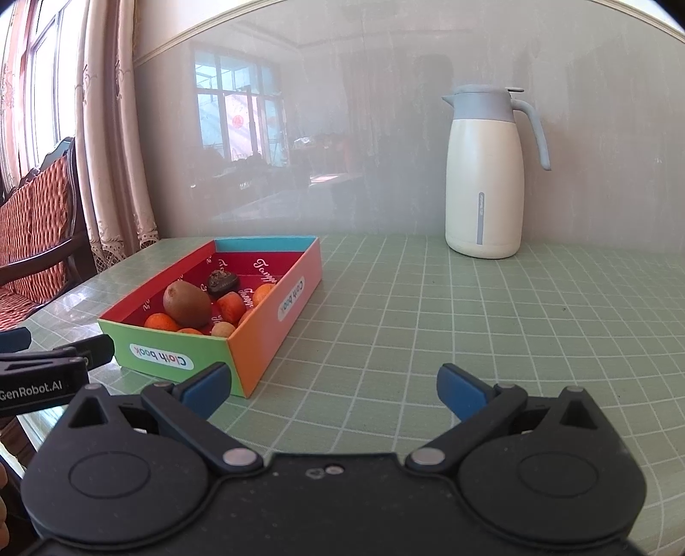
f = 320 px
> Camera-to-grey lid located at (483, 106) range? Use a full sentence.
From the lens, the grey lid located at (483, 106) is about 358 millimetres away.
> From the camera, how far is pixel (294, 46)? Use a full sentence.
The distance from the camera to pixel (294, 46) is 494 millimetres.
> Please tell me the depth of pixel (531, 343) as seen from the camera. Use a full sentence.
Relative to the camera, pixel (531, 343) sits at a depth of 255 millimetres.
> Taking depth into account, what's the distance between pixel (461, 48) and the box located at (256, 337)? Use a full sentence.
The distance of pixel (461, 48) from the box located at (256, 337) is about 565 millimetres.
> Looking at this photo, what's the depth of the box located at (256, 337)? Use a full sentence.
The box located at (256, 337) lies at roughly 241 millimetres from the camera.
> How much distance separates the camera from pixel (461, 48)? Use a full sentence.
In camera coordinates, pixel (461, 48) has a depth of 408 millimetres.
